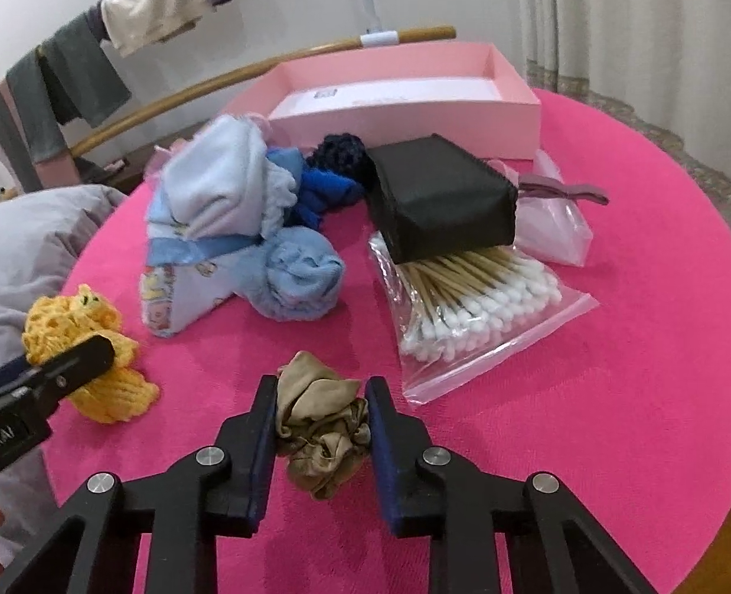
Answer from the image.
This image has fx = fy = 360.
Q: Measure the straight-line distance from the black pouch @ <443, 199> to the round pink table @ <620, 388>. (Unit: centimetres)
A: Around 11.4 cm.
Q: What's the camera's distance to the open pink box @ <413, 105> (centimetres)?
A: Around 23.5 cm.
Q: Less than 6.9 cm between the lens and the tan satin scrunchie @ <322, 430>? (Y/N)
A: N.
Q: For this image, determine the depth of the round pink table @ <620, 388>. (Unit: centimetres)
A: Around 12.9 cm.
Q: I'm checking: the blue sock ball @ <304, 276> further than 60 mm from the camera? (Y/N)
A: Y.
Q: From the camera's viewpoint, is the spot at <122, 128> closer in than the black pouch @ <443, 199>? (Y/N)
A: N.
